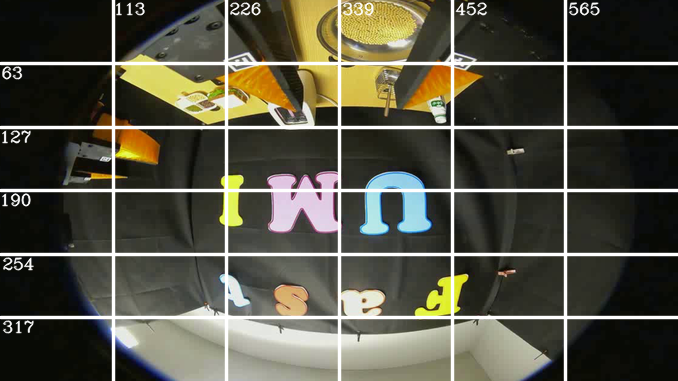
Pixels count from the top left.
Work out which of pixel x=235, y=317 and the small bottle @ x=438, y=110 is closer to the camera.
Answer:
small bottle @ x=438, y=110
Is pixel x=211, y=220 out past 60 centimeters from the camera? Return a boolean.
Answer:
true
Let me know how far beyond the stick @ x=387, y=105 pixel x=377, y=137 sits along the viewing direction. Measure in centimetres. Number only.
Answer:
32.1
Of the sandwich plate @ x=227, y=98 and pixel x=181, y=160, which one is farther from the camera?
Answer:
pixel x=181, y=160
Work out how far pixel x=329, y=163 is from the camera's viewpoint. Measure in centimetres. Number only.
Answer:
91.9
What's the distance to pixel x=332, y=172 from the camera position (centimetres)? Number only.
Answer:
91.5
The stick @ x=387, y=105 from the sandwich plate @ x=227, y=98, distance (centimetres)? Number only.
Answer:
55.4
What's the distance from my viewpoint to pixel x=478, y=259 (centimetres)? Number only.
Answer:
79.1
